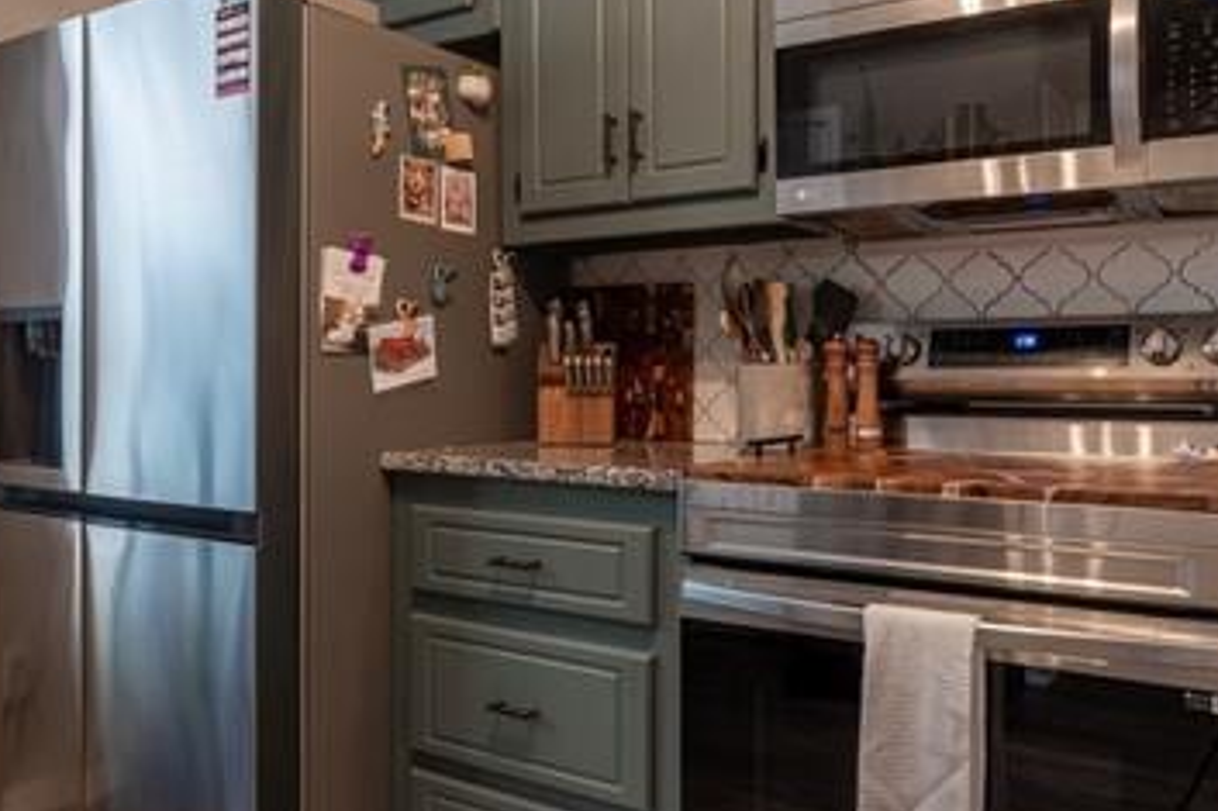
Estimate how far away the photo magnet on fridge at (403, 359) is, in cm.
214.8
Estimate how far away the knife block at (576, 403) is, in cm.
237.1
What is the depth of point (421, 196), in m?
2.174
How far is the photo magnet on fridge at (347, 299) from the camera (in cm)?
202.7
